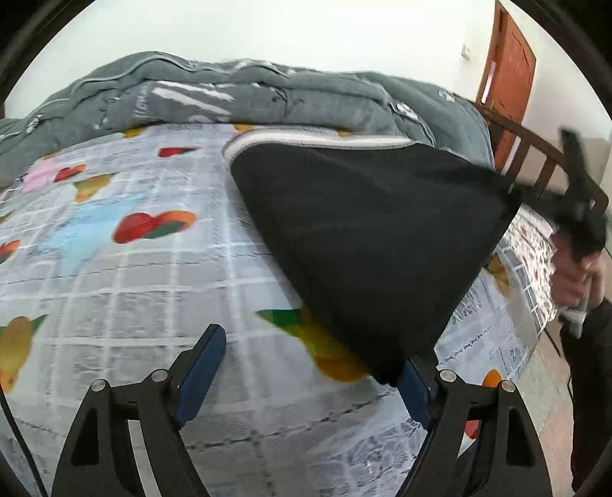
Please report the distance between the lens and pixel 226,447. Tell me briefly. 8.2 centimeters or so.
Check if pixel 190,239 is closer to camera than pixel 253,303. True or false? false
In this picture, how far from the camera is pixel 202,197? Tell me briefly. The camera is 22.2 centimeters from pixel 202,197.
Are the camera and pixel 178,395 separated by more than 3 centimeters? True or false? true
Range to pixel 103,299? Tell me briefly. Its depth is about 11.4 centimeters.
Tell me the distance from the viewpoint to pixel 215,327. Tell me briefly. It's roughly 10.9 centimeters from the lens.
